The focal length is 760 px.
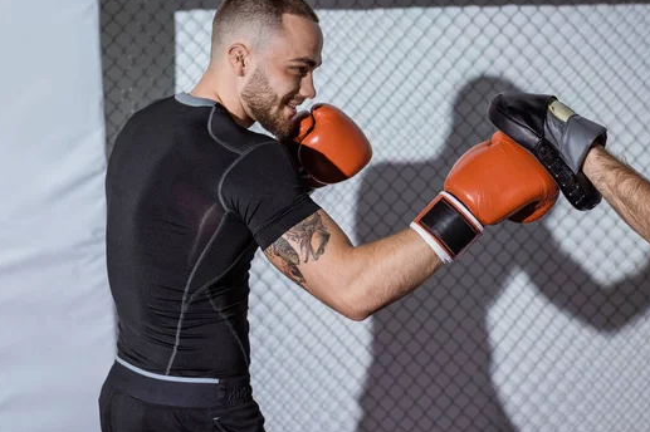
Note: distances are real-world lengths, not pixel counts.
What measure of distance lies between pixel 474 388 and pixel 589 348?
52 centimetres

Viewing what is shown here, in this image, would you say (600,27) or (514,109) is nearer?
(514,109)

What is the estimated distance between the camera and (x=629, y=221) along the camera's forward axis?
158 cm

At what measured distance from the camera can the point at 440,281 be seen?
10.4 feet

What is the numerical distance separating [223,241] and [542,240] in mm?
2066

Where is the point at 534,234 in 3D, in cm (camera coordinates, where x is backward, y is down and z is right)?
(-320, 8, 89)

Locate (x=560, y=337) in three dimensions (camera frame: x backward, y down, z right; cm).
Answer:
(-324, 52, 101)

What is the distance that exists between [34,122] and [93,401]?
33.8 inches

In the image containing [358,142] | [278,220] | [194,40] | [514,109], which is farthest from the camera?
[194,40]

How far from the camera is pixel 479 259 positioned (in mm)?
3171

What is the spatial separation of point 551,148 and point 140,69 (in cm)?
175

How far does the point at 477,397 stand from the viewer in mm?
3241

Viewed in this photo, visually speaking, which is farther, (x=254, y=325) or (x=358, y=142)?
(x=254, y=325)

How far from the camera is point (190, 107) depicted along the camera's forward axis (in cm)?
153

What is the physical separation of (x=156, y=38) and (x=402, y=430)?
1.87m

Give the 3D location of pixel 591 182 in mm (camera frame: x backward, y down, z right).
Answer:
(-1631, -72, 574)

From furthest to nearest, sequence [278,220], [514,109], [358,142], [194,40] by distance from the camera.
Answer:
1. [194,40]
2. [358,142]
3. [514,109]
4. [278,220]

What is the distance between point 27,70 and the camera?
85.3 inches

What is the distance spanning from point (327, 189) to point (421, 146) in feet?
1.36

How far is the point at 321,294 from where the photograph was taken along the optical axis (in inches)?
55.5

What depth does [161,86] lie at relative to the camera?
287 centimetres

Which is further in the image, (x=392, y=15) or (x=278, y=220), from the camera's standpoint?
(x=392, y=15)

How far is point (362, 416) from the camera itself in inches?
124
